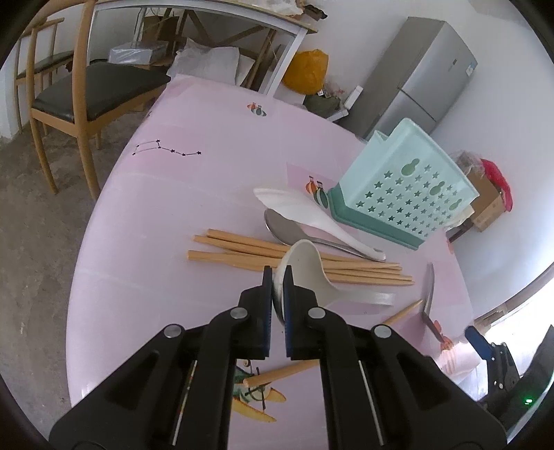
Prompt: What's the distance from my viewpoint to the spot at (116, 312)? Tell me briefly.
Response: Close to 0.096m.

Prompt: Estimate the camera's range to the spot at (298, 272). Answer in a sentence.
Response: I'd say 0.132m.

Prompt: Tell me the distance from the viewpoint to the spot at (403, 154). Answer in a sentence.
Response: The depth is 0.174m.

